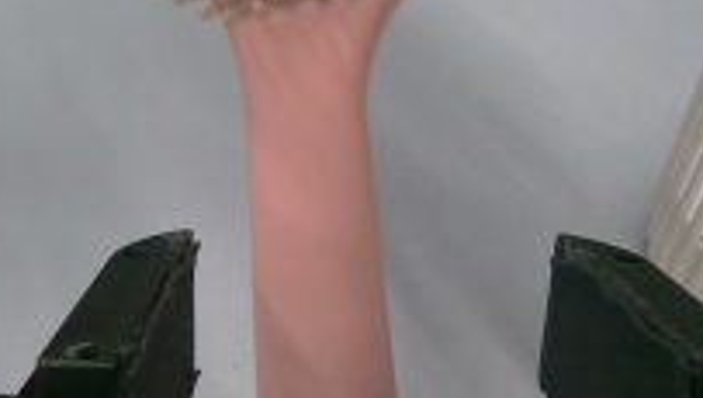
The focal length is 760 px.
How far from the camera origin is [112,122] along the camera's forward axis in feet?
0.882

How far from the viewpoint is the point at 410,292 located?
22.2 cm

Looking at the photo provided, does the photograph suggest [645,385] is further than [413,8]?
No

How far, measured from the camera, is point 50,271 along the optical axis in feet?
0.725

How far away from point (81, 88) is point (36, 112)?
0.065 ft

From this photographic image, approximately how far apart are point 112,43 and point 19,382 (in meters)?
0.156

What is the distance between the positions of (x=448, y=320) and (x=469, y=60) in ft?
0.406

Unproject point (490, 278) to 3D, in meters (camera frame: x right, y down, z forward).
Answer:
(0.041, 0.024, 0.227)

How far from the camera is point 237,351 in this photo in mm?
205

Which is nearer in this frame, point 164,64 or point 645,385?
point 645,385

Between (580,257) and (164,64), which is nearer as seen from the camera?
(580,257)

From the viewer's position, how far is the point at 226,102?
0.278 metres

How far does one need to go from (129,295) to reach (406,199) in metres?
0.172

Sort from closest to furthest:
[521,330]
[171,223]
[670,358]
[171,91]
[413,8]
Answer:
1. [670,358]
2. [521,330]
3. [171,223]
4. [171,91]
5. [413,8]

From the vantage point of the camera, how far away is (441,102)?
28.3 cm

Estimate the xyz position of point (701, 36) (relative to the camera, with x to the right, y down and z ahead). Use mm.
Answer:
(140, -65, 315)

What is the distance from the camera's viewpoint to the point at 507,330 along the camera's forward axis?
21.4 cm

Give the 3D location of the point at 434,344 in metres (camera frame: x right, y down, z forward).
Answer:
(0.023, 0.041, 0.210)

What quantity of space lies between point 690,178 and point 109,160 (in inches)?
7.04

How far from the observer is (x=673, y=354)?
0.073m

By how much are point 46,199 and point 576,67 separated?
7.94 inches

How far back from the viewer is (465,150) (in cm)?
26.5

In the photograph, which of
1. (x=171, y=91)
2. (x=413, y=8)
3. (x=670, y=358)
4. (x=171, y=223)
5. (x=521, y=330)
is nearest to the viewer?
(x=670, y=358)
